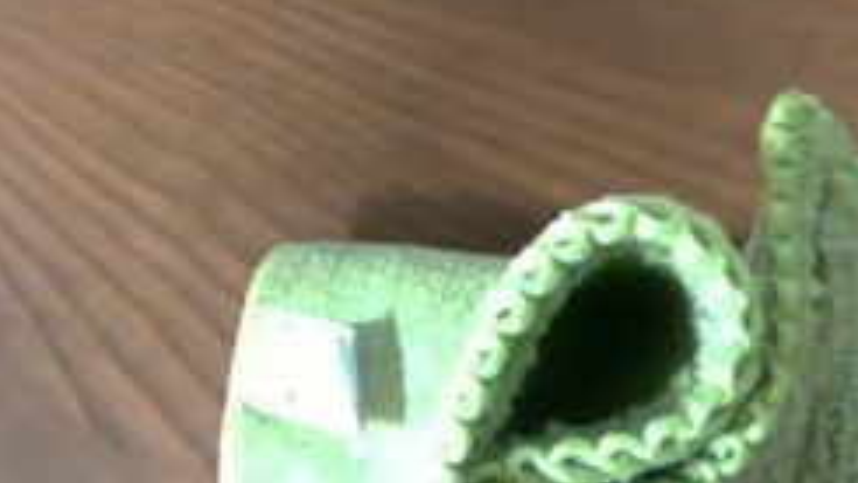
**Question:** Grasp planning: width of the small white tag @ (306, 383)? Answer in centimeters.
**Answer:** 2.0cm

